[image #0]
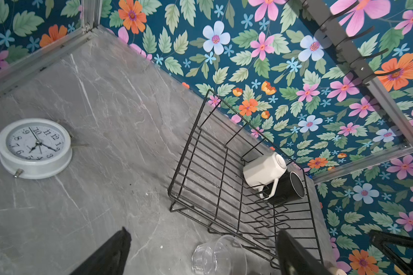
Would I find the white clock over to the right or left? Left.
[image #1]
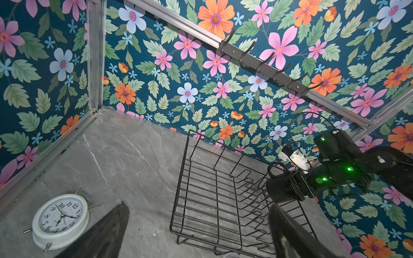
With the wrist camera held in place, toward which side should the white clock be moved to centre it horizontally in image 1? Right.
